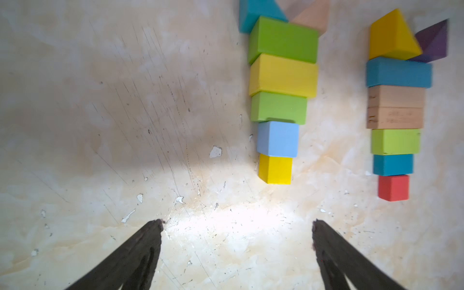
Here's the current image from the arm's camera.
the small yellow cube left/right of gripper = right
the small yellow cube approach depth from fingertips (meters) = 0.062
